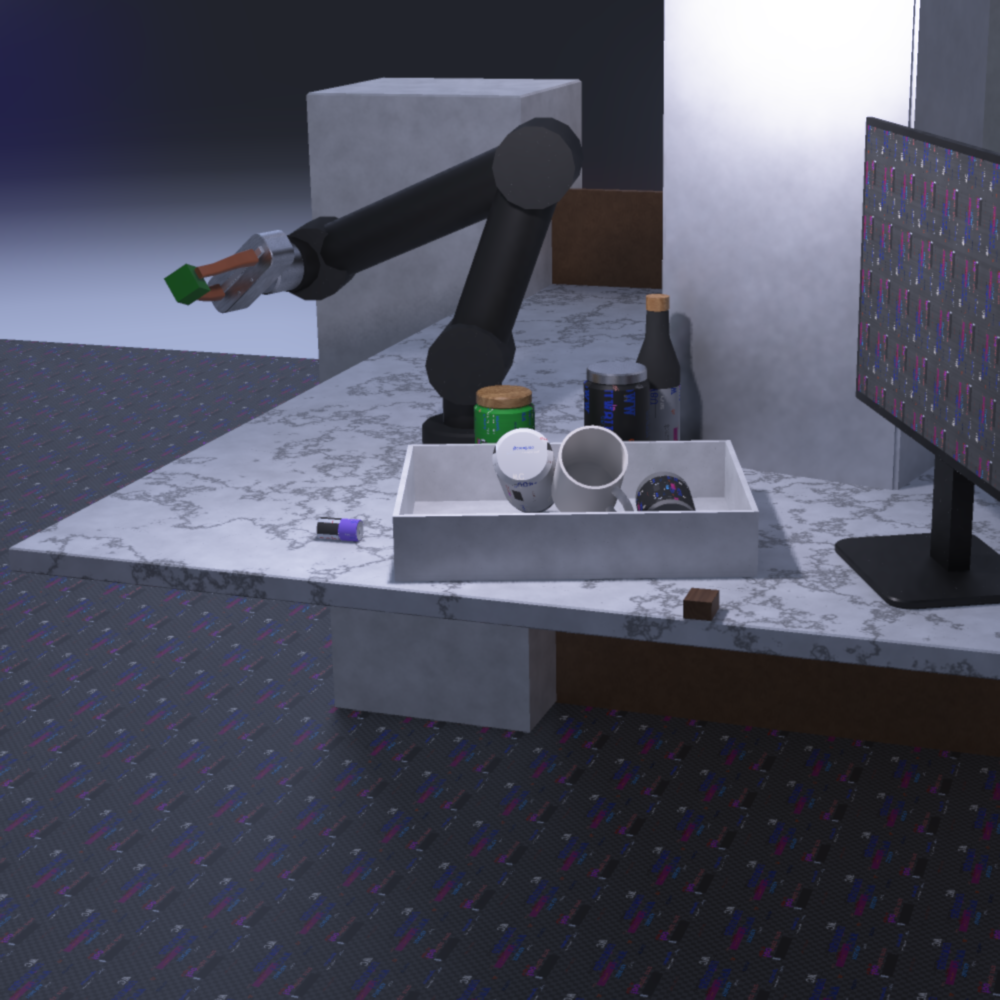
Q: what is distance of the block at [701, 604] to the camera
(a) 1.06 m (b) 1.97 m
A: (b)
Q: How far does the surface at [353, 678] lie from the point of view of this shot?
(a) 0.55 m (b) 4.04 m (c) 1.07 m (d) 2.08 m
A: (b)
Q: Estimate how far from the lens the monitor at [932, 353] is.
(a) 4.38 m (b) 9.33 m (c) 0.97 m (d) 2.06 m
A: (d)
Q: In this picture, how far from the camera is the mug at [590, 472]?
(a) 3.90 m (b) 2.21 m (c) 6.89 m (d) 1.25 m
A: (b)
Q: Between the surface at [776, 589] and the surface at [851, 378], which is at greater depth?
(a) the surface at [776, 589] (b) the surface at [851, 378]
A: (b)
